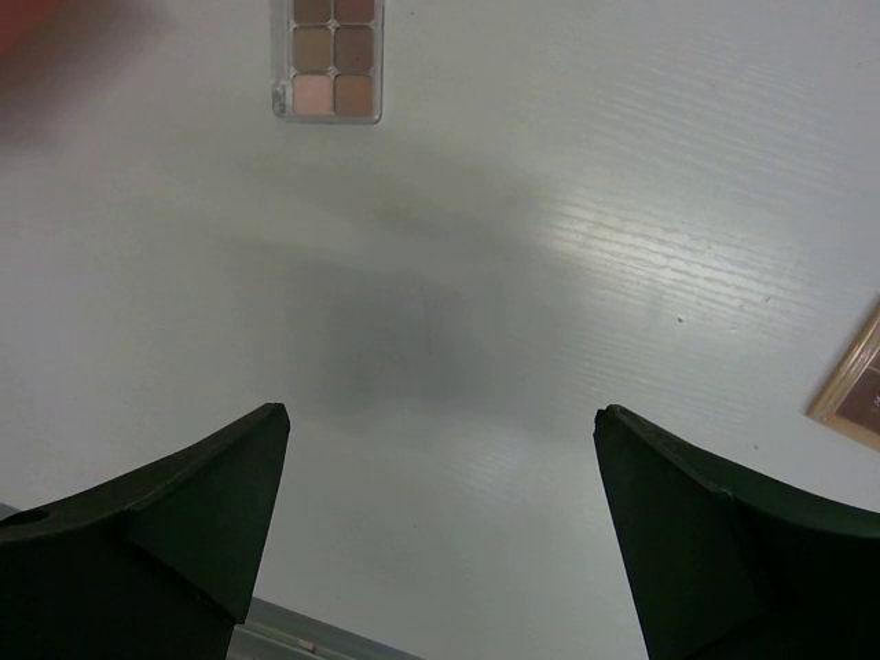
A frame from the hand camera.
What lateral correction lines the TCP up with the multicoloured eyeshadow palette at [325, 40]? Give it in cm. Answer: 5.5 cm left
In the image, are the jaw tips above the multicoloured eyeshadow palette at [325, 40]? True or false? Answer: False
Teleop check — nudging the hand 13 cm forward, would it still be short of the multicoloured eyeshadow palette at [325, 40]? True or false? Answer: True
